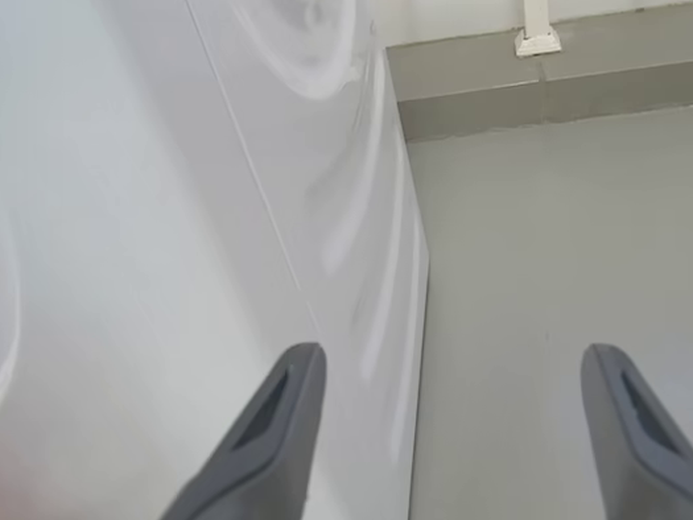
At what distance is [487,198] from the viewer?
0.804 metres

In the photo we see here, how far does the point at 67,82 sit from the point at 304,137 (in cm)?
14.9

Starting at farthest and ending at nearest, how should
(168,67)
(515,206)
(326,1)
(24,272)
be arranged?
(515,206), (326,1), (24,272), (168,67)

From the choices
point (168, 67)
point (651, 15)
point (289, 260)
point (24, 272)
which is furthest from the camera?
point (651, 15)

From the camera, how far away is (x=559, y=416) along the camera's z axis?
53.6 centimetres

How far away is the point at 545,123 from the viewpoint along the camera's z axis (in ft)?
2.950

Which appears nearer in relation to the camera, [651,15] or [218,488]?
[218,488]

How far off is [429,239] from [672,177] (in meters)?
0.302

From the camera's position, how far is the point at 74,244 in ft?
0.823

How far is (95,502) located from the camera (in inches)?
14.64

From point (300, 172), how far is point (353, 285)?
9.9 cm

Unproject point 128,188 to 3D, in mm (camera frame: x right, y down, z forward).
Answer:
(-73, -24, 231)

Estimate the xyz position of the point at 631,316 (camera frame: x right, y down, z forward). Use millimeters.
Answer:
(273, 54, 597)

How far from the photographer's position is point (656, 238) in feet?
2.194

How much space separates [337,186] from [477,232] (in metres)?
0.395

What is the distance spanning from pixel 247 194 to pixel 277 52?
8.9 centimetres

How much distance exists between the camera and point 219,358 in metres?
0.280

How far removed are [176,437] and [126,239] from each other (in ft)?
0.390

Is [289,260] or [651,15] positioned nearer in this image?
[289,260]

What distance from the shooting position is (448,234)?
2.532 ft

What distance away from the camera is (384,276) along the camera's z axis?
0.491 metres

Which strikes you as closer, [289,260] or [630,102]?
[289,260]

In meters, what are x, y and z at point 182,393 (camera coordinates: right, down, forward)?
(-0.071, 0.059, 0.298)
